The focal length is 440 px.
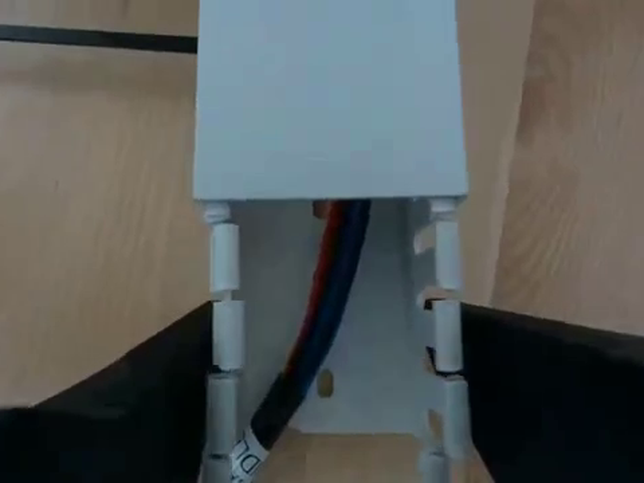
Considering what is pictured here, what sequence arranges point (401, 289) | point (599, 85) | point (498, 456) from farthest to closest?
point (599, 85) → point (401, 289) → point (498, 456)

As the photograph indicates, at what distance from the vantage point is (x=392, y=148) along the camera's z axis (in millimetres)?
86

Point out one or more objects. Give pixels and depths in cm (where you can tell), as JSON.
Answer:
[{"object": "cables", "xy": [333, 270]}, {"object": "smooth white cover", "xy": [326, 94], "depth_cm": 8.6}]

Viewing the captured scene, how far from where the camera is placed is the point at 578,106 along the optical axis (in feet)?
0.435

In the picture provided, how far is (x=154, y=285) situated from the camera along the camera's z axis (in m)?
0.120

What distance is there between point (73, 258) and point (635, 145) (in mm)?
165

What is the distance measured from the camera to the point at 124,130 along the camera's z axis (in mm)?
128

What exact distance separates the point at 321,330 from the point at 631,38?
128 millimetres

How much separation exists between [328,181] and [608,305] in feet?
0.295

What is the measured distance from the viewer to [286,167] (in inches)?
3.34

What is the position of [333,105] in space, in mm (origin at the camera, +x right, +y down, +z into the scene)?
(2, -27, 86)

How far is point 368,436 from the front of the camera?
0.114 meters

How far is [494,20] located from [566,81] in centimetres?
2.8

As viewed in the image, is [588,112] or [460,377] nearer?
[460,377]

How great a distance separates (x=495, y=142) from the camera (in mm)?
130

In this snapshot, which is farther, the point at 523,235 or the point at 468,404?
the point at 523,235

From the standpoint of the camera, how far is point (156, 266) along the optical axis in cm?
12.1

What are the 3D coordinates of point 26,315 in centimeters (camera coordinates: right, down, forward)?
(-8.5, 2.1, 11.7)
